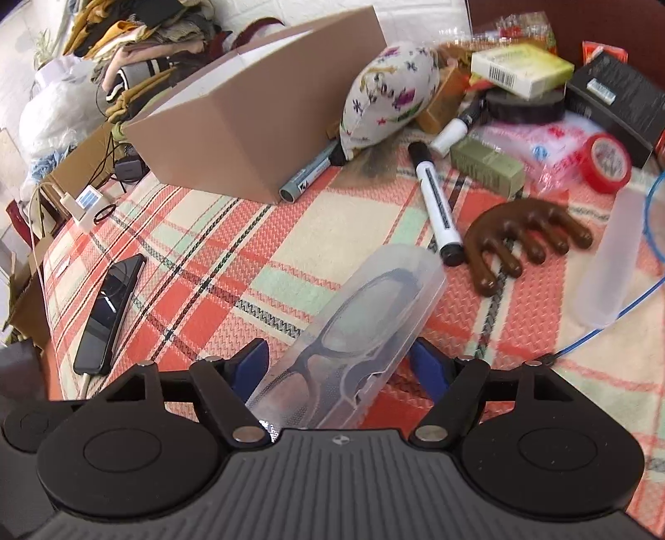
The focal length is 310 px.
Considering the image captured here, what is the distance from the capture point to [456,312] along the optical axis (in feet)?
0.543

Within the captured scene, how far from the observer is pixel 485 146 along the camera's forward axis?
8.30 inches

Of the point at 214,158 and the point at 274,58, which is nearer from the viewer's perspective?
the point at 274,58

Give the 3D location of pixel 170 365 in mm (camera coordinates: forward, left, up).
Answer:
(196, 126, -70)

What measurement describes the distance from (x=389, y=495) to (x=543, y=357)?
131mm

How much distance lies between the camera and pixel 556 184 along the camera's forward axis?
0.604 ft

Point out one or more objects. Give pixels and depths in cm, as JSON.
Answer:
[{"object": "tan cardboard box", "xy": [258, 116], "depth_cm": 22.3}, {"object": "green carton", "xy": [486, 166], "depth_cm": 20.2}, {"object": "white marker", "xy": [437, 208], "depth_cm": 20.0}, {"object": "grey marker", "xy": [310, 175], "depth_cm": 27.0}, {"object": "patterned fabric pouch", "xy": [391, 92], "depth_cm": 19.0}, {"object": "brown wooden comb", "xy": [524, 241], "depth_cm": 16.9}]

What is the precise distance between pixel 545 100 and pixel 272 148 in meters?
0.242

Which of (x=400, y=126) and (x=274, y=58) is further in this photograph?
(x=400, y=126)

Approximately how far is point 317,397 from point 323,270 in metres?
0.104

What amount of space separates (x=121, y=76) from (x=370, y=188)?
0.586 meters

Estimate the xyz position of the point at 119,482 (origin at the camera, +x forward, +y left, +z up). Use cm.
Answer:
(3.4, 3.9, -3.7)

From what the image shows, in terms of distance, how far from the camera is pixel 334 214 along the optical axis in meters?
0.245

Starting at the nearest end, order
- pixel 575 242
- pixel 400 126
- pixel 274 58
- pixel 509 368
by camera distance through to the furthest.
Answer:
1. pixel 509 368
2. pixel 575 242
3. pixel 274 58
4. pixel 400 126

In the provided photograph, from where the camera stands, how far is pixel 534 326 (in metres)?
0.144

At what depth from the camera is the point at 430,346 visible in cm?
11.9

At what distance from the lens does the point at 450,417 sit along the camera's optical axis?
6.2 centimetres

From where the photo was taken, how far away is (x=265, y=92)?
22.0 cm
